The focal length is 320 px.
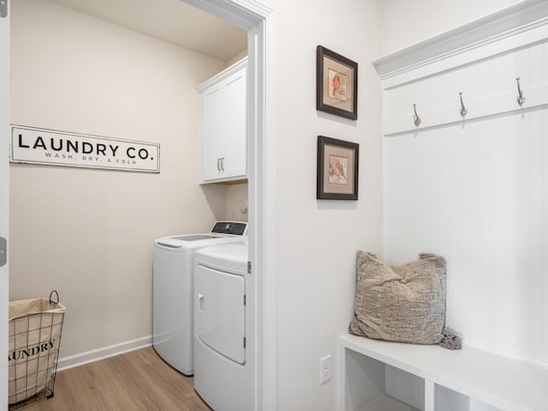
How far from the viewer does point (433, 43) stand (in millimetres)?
1691

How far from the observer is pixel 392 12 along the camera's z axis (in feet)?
6.26

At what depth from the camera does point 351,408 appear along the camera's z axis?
1.71 meters

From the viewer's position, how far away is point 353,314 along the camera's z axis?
5.77ft

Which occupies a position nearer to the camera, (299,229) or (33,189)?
(299,229)

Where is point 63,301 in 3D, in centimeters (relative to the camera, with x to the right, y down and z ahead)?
(-161, 73, 247)

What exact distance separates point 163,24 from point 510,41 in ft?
8.11

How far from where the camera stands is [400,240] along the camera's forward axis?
1907 millimetres

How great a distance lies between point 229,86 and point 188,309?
5.93ft

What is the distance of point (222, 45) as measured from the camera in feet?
9.95

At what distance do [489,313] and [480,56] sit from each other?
4.09 ft

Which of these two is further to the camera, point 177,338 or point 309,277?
point 177,338

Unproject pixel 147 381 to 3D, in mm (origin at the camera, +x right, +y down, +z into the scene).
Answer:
(-883, 1235, 2266)

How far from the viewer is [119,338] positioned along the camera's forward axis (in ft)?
8.90

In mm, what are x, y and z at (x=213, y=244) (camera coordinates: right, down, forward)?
(-438, 286, 2330)

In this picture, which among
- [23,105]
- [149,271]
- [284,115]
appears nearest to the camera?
[284,115]

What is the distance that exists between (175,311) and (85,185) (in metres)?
1.23

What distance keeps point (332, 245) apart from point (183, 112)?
85.1 inches

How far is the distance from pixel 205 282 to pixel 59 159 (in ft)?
5.00

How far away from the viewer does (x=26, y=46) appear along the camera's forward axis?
2330 millimetres

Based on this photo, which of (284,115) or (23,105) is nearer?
(284,115)

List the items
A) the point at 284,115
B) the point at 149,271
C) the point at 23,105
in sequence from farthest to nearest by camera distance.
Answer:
the point at 149,271 → the point at 23,105 → the point at 284,115

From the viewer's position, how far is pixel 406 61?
5.98ft
